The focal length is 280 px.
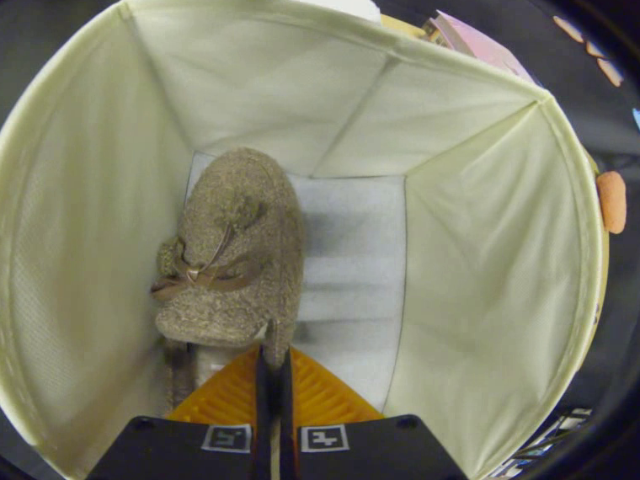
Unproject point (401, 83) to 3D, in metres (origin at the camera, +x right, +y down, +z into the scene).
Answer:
(0.044, -0.088, 0.112)

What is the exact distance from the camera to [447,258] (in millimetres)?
182

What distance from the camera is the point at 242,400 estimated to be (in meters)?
0.08

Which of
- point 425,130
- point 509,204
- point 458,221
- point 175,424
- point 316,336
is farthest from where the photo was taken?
point 316,336

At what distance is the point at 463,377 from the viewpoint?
0.14 meters

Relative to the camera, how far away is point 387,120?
14.5cm

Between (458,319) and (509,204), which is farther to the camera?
(458,319)

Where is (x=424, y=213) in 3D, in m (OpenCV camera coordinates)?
(0.084, -0.024, 0.210)

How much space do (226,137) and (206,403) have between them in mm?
175

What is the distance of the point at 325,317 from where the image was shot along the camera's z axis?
0.678 feet

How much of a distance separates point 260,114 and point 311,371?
15.8 cm

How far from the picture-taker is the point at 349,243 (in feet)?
0.73

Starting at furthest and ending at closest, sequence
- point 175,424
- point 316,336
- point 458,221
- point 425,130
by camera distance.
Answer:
1. point 316,336
2. point 458,221
3. point 425,130
4. point 175,424

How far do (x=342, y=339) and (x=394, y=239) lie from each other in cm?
10.5

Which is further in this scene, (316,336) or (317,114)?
(316,336)

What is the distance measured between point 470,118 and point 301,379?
0.595 ft

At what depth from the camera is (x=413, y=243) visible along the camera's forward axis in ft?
0.73

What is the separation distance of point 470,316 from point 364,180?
0.15 metres

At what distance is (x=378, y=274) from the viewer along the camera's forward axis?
225 millimetres

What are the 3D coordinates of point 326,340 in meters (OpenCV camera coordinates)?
(0.007, 0.089, 0.202)

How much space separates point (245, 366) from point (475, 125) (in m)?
0.20

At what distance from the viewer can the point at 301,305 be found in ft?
0.67

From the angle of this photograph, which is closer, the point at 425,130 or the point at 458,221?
the point at 425,130
